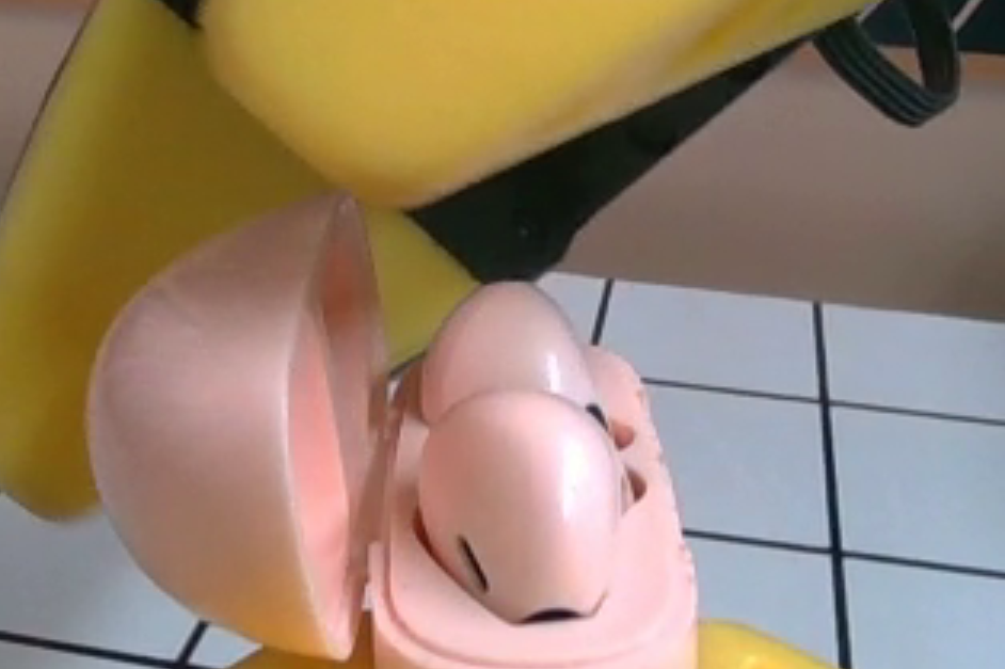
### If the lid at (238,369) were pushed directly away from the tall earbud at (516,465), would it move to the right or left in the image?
left

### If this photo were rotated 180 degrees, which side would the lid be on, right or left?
right

